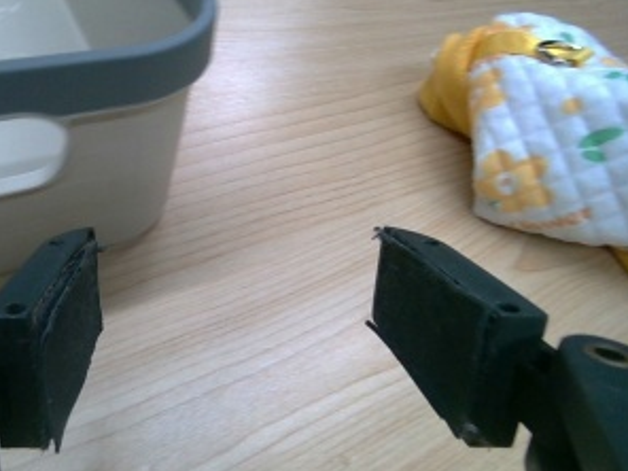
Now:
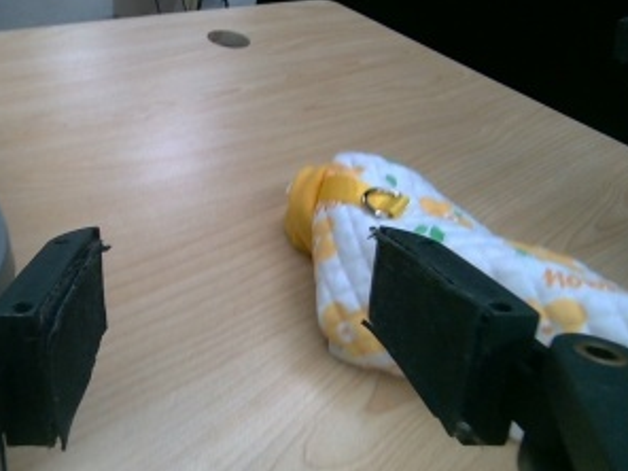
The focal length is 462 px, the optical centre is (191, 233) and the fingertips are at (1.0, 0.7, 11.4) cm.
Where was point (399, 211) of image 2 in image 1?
[585, 58]
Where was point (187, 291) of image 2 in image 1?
[323, 144]
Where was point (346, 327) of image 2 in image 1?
[508, 178]
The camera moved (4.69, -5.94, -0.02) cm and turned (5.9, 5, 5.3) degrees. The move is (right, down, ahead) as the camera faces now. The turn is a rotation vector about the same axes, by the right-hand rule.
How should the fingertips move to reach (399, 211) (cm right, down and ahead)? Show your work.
Same point in image 1: (585, 58)
Lens distortion: small
Corrected for the turn = (585, 58) rotated by (-5.9, -5, -5.3) degrees = (495, 90)
Shift in y = 90 - 211 = -121 px
Pixels from centre = 90 - 233 = -143 px
Depth = (focal length * move down - pixels from centre * move ahead) / shift = (462 * (-5.94) - (-143) * (-0.02)) / (-121) = (-2744.28 - 2.86) / (-121) = -2747.14 / (-121) = 22.7 cm
Right of the camera = (x - centre x) * depth / focal length = (399 - 191) * 22.7 / 462 = 10.2 cm
Down from the camera = (y - centre y) * depth / focal length = (211 - 233) * 22.7 / 462 = -1.1 cm
From the fingertips = (right, down, depth) - fingertips = (10.2, -1.1, 22.7) - (1.0, 0.7, 11.4) = (9.2, -1.8, 11.3) cm
Would closing now pinch that exact spot? no
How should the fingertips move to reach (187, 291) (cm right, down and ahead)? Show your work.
Same point in image 1: (323, 144)
Lens distortion: small
Corrected for the turn = (323, 144) rotated by (-5.9, -5, -5.3) degrees = (272, 184)
Shift in y = 184 - 291 = -107 px
Pixels from centre = 184 - 233 = -49 px
Depth = (focal length * move down - pixels from centre * move ahead) / shift = (462 * (-5.94) - (-49) * (-0.02)) / (-107) = (-2744.28 - 0.98) / (-107) = -2745.26 / (-107) = 25.7 cm
Right of the camera = (x - centre x) * depth / focal length = (187 - 191) * 25.7 / 462 = -0.2 cm
Down from the camera = (y - centre y) * depth / focal length = (291 - 233) * 25.7 / 462 = 3.2 cm
From the fingertips = (right, down, depth) - fingertips = (-0.2, 3.2, 25.7) - (1.0, 0.7, 11.4) = (-1.2, 2.5, 14.3) cm
Would closing now pinch that exact spot? no
